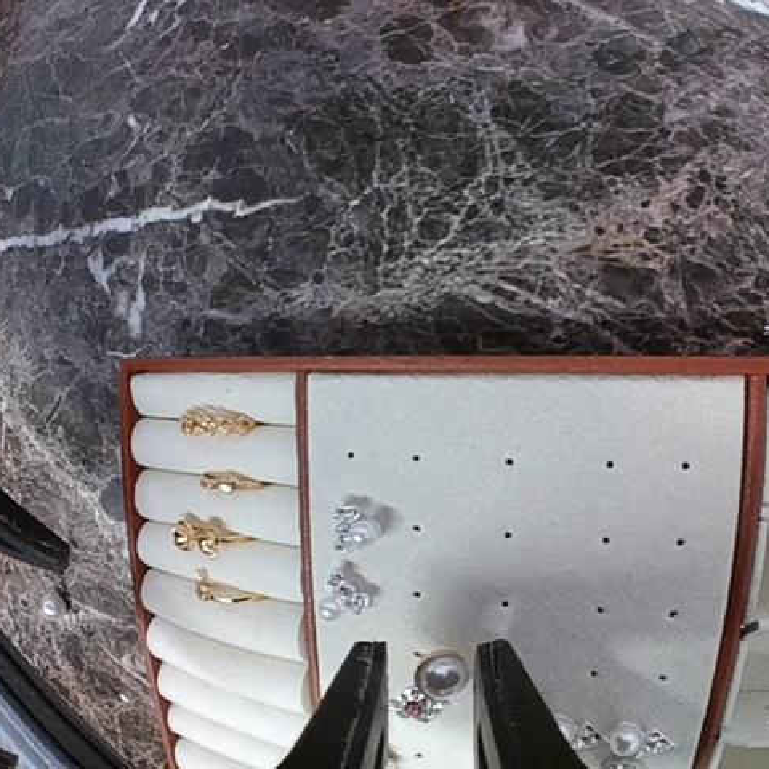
<question>Looking at this photo, which direction (right or left) should the gripper shift to line up with the small silvery earring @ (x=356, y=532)?</question>
<answer>left</answer>
<question>Should the gripper move down or up in the image to stay away from the small silvery earring?</question>
<answer>down</answer>
<question>On the screen, which way vertically is the small silvery earring from the round pearl stud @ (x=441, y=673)? Up or down?</question>
<answer>up</answer>
